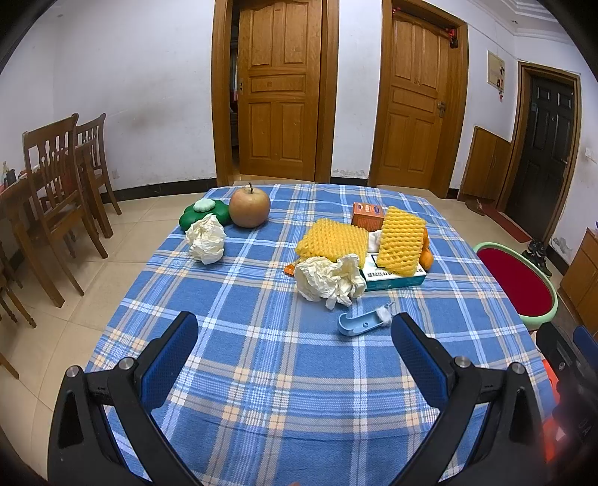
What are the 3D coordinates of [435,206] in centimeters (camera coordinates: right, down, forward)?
(132.6, -38.9, 187.9)

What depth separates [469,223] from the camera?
1.65 meters

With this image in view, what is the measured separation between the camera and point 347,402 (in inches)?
6.09

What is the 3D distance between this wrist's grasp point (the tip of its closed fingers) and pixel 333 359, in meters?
0.10

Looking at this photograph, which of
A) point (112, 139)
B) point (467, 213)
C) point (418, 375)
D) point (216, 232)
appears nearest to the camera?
point (418, 375)

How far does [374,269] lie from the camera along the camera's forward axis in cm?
26.5

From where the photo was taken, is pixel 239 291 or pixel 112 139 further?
pixel 112 139

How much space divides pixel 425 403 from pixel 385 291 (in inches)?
5.76

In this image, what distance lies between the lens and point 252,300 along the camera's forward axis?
247mm

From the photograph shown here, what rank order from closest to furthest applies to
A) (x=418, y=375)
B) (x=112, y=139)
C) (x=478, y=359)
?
(x=418, y=375), (x=478, y=359), (x=112, y=139)

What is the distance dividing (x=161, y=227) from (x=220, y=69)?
4.240 ft

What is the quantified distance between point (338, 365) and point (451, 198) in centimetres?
264.0

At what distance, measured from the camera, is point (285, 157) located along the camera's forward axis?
2.07 m

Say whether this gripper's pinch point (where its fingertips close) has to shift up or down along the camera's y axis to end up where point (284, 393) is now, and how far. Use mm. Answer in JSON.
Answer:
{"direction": "down", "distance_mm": 85}

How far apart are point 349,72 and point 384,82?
1.040 feet

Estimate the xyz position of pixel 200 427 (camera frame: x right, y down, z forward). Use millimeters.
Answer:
(-75, 141, 127)

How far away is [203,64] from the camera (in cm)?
125.2

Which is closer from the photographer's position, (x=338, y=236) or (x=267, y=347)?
(x=267, y=347)

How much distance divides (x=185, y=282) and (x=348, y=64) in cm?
190.9

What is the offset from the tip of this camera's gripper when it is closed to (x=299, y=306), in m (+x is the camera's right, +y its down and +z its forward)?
(0.003, 0.029, 0.112)

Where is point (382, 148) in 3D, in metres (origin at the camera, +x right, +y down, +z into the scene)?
(0.762, -0.874, 1.812)

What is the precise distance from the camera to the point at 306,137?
1909 millimetres

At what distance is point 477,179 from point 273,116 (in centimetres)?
231.4

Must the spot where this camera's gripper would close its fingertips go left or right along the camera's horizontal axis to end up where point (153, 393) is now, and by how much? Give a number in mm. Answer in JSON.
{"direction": "left", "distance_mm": 49}

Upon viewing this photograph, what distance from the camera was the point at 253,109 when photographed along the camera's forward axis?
1869 mm

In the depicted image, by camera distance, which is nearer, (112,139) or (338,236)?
(338,236)

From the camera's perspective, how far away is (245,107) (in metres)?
1.87
